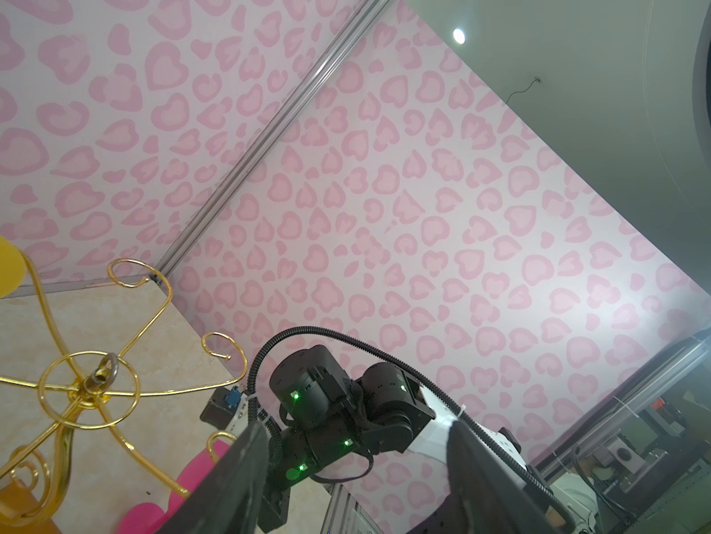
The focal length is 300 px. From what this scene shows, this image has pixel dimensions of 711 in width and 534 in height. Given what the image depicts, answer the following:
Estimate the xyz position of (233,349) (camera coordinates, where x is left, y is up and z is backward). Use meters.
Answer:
(0.345, -0.219, -0.842)

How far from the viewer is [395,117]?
2.449 feet

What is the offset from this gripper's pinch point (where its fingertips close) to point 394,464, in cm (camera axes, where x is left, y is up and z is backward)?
(-10.4, -43.4, -69.1)

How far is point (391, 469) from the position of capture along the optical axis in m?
0.787

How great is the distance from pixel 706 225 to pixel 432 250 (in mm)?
2445

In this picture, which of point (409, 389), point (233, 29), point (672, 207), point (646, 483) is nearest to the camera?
point (409, 389)

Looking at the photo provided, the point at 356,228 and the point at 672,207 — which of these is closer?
the point at 356,228

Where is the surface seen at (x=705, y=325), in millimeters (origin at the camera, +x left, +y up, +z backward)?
(-764, -120, -654)

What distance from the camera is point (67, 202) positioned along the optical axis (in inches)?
20.16

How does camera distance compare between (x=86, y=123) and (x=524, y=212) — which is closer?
(x=86, y=123)

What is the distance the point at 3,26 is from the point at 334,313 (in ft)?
2.240

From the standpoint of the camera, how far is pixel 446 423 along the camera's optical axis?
0.348 m

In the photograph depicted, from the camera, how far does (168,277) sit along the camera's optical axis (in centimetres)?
86.0

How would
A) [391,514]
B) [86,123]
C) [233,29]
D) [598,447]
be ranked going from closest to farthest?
1. [86,123]
2. [233,29]
3. [598,447]
4. [391,514]

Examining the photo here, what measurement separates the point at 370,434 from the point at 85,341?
57.3 centimetres

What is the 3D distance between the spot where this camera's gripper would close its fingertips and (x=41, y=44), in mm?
548

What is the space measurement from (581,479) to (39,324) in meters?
1.098

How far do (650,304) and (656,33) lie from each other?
152.8 cm

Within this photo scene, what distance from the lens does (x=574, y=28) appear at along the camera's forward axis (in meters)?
1.658

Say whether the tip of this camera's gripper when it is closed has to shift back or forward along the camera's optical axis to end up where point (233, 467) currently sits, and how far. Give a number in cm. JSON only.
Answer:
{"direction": "back", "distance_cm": 2.1}

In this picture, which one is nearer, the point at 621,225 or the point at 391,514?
the point at 621,225

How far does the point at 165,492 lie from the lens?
485 mm

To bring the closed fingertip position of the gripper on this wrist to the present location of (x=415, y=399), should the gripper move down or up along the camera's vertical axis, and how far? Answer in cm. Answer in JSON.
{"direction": "down", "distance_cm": 9.1}

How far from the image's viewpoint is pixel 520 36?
1.946 metres

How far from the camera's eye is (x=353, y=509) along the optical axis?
0.768 m

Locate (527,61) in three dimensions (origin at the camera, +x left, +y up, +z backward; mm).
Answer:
(-1185, 1326, -2060)

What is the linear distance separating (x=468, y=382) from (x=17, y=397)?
84.3 cm
